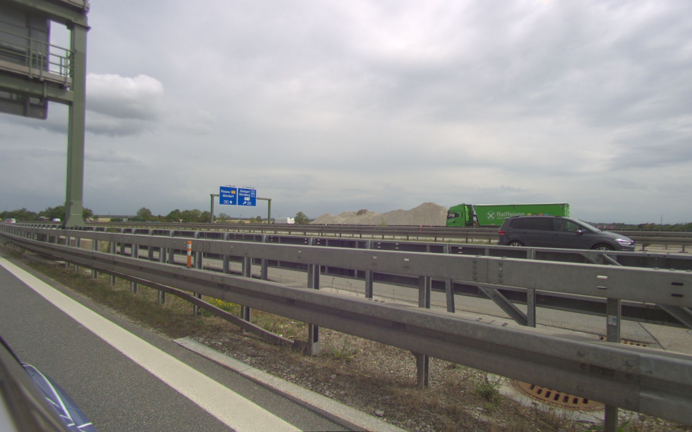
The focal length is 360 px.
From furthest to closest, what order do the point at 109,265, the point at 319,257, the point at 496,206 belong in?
1. the point at 496,206
2. the point at 319,257
3. the point at 109,265

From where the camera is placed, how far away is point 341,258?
45.2 ft

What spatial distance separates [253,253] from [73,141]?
309 inches

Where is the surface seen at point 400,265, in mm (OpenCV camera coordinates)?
(1915, 1597, 11558)

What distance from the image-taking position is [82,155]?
1357 cm

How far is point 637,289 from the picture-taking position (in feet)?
24.9

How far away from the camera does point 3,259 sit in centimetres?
1324

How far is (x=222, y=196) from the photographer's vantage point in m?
79.7

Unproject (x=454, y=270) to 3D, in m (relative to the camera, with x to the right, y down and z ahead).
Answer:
(3.28, 1.57, 10.38)

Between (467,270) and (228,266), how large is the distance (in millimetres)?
7235

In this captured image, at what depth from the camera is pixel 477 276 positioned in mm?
9376

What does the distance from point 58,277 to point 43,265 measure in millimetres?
3264

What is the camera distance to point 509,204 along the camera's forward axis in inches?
1611

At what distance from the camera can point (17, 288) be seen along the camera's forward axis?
24.8ft

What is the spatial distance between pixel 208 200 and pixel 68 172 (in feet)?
221

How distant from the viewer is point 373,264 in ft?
39.0

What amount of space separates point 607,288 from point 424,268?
14.5ft

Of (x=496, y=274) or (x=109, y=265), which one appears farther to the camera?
(x=496, y=274)

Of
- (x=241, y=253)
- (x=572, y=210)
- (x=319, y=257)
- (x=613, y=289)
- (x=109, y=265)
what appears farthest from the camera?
(x=572, y=210)

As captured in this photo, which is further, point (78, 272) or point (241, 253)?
point (241, 253)

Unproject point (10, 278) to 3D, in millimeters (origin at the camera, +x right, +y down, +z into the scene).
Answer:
(-8030, 1517, 8758)

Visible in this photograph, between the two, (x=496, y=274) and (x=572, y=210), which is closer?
(x=496, y=274)

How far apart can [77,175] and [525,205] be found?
40.1 metres
